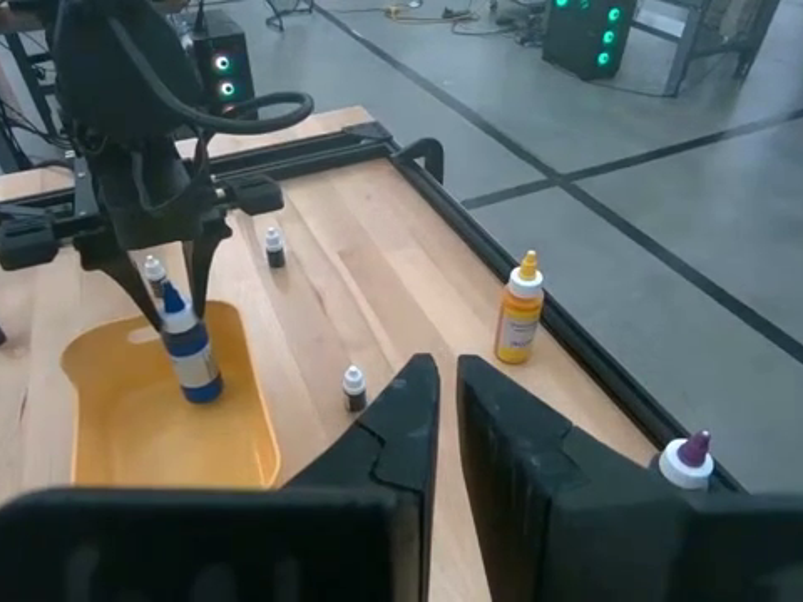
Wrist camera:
**Question:** Would moving the yellow bottle seen at (521,300) rightward in the camera view bring it horizontally closer to the small bottle seen at (186,341)?
**Answer:** no

**Question:** Which direction, right or left, do you sweep the yellow bottle seen at (521,300) to get it closer to the gripper, as the camera sees it?
**Answer:** left

**Question:** If you guide a person sharing the camera's view toward the small bottle seen at (186,341) by clock directions, with 12 straight ahead, is it closer to 3 o'clock or 9 o'clock?
**Answer:** 9 o'clock

